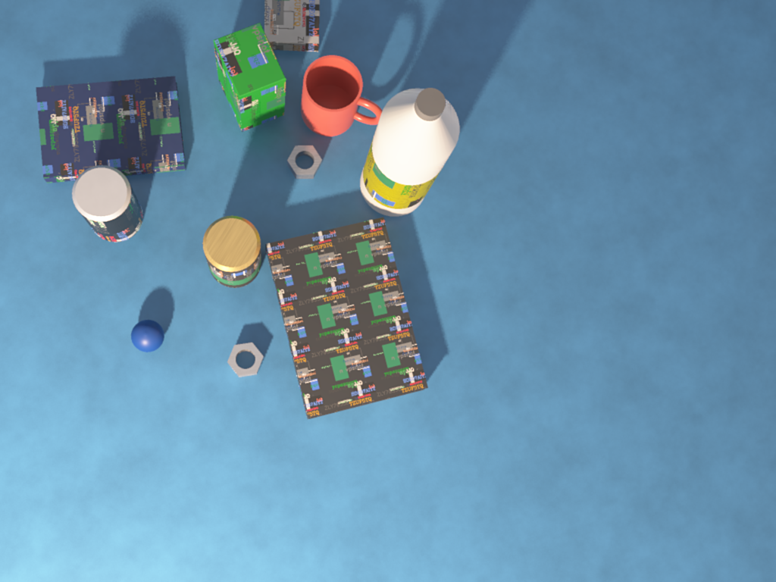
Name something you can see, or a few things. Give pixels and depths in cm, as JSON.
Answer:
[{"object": "mug", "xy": [334, 92], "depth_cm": 133.2}, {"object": "ball", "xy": [147, 336], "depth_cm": 121.8}]

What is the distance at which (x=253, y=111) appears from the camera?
49.39 inches

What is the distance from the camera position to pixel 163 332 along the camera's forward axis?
48.68 inches

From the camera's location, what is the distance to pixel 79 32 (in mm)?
1309

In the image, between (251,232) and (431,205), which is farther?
(431,205)

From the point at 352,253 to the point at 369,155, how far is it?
0.13 meters

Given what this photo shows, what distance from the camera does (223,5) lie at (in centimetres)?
133.8

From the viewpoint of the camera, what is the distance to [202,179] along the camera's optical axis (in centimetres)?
129.7

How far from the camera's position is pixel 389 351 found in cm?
125.4

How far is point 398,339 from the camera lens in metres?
1.26

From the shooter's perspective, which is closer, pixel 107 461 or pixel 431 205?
pixel 107 461

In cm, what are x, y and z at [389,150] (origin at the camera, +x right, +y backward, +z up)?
(0.1, -108.9, 15.1)

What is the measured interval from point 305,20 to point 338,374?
1.525 feet

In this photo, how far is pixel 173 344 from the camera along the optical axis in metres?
1.26

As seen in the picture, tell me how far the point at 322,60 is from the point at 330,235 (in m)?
0.22

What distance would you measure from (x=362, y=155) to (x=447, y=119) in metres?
0.28

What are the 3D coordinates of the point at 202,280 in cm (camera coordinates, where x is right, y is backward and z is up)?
(-23.4, -127.6, 1.3)

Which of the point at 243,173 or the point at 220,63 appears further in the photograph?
the point at 243,173
